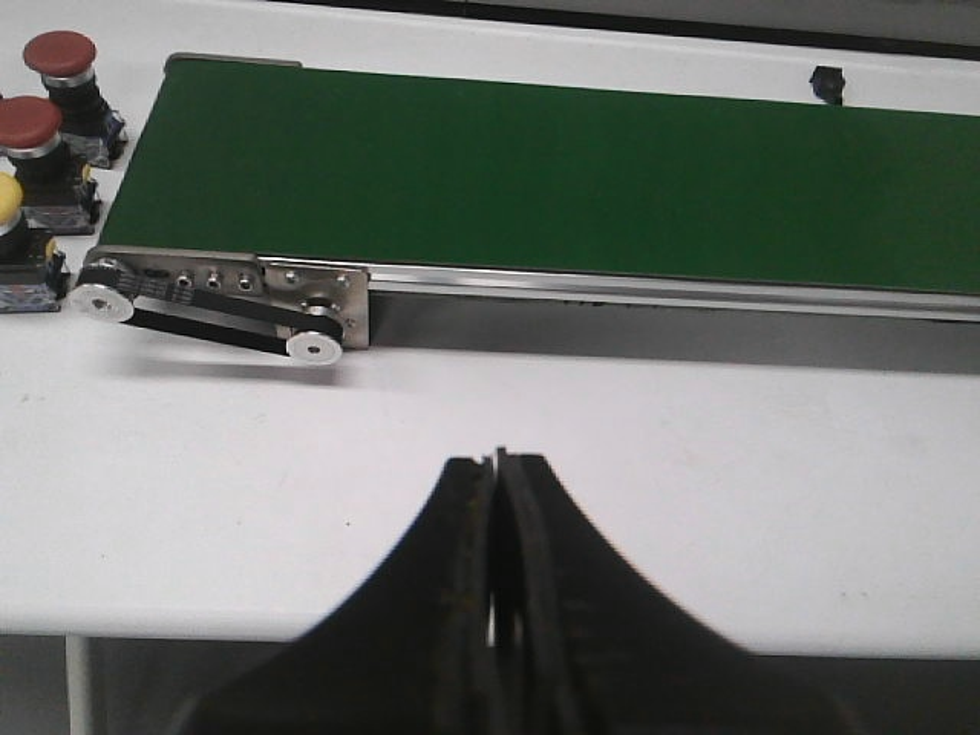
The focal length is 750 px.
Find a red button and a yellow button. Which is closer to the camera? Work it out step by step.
Red button: pixel (58, 52), depth ≈ 42.8 cm
Yellow button: pixel (11, 195), depth ≈ 36.4 cm
Compare the depths: 36.4 < 42.8
Answer: yellow button
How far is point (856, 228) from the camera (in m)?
0.409
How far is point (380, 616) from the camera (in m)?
0.073
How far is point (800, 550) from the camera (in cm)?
37.2
